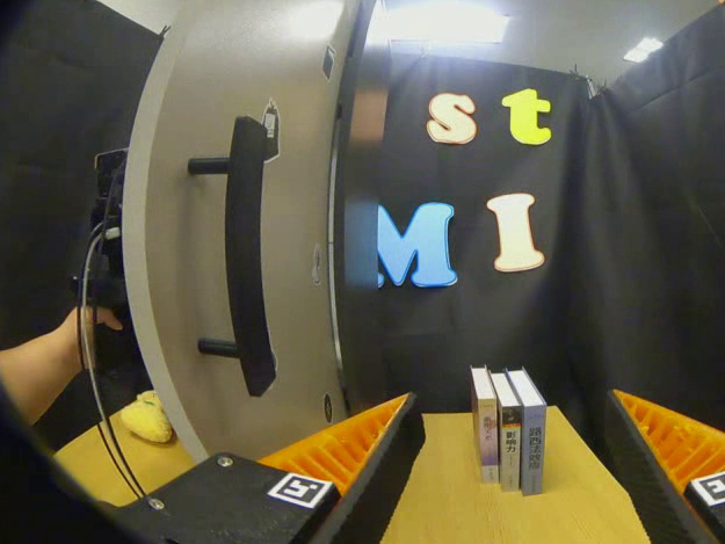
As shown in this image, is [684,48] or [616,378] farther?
[616,378]

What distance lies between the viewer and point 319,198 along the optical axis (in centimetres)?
44.2

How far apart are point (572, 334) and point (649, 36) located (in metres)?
3.013

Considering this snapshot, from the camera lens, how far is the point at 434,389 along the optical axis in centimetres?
117.4

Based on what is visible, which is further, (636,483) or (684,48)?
(684,48)

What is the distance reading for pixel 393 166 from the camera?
1.272 meters

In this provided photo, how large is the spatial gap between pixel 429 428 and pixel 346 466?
0.840 meters

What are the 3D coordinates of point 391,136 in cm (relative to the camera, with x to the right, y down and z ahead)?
(8.0, -55.4, 128.0)

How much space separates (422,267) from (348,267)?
74.6 cm

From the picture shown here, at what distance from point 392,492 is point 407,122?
137.1cm

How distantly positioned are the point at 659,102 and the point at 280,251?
109.1cm

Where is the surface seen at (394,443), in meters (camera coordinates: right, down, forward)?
(0.006, 0.071, 0.125)

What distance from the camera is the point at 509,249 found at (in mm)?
1170

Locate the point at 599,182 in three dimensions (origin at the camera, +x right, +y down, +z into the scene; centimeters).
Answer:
(80.1, -35.1, 105.2)

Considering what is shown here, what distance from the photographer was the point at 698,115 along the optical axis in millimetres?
538

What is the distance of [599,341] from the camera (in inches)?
37.55

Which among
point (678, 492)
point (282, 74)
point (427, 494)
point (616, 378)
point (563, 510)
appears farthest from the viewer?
point (616, 378)

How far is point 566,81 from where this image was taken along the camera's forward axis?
1207 mm

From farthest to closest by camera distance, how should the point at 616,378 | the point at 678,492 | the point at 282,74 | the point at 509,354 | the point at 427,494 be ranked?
the point at 509,354
the point at 616,378
the point at 427,494
the point at 282,74
the point at 678,492

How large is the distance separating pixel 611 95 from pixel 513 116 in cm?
40.2

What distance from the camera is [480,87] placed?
4.119ft

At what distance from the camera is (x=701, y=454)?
0.063m

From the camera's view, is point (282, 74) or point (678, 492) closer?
point (678, 492)
